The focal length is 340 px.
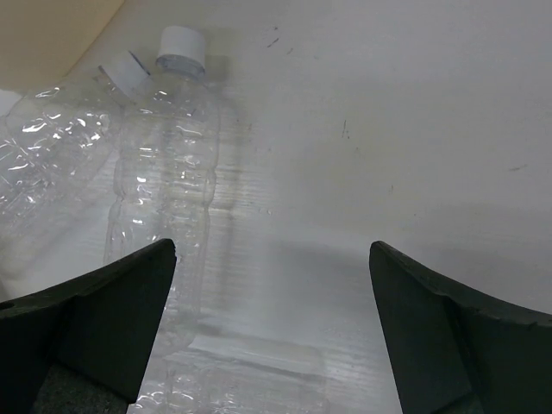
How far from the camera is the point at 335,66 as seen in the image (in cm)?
24.7

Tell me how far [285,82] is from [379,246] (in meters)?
0.162

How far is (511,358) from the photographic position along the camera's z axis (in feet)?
0.184

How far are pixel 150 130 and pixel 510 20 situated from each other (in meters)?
0.267

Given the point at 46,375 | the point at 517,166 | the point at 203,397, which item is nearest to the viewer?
the point at 46,375

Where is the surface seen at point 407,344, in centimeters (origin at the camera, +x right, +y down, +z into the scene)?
(3.8, 4.3, 10.3)

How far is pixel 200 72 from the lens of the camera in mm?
229

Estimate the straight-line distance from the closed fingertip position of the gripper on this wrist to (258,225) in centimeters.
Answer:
10.2

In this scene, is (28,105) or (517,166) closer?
(517,166)

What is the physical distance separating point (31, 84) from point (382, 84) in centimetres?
27.9

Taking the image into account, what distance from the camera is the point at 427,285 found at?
0.092 m

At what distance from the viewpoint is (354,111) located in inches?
9.62

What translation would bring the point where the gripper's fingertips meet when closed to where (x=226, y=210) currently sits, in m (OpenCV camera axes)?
(-0.037, -0.015, 0.104)

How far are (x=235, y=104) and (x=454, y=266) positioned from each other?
19.6 cm

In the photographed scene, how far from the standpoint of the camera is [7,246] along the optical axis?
272mm

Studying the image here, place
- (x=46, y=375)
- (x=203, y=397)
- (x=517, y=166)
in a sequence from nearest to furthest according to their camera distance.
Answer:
1. (x=46, y=375)
2. (x=517, y=166)
3. (x=203, y=397)

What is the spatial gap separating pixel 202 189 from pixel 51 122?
0.135m

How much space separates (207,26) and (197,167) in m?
0.110

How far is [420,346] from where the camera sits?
0.093 metres

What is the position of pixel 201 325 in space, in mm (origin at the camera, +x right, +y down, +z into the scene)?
(-62, 91, 253)

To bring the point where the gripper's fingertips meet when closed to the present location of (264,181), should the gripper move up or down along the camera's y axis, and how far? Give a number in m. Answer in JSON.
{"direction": "up", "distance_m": 0.036}

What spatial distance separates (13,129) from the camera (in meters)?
0.267

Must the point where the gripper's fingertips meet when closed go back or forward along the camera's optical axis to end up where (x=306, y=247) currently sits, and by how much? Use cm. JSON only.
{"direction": "forward", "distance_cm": 9.6}

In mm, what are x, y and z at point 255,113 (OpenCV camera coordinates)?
(-21, -68, 253)

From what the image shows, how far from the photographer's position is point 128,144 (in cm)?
25.1

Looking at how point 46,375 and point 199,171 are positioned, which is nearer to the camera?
point 46,375
